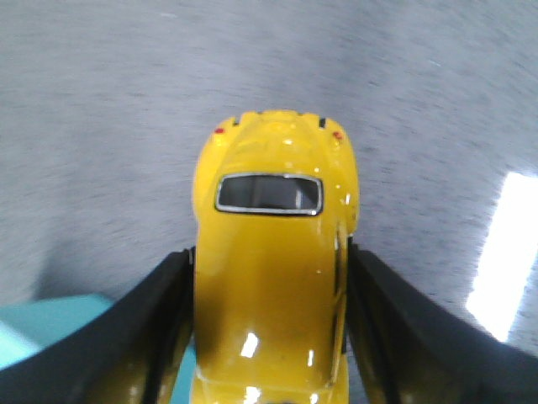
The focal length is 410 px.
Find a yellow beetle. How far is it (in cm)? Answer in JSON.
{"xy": [275, 189], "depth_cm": 10.3}
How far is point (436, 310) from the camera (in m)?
0.08
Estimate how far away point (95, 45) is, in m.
0.34
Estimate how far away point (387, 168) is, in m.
0.26
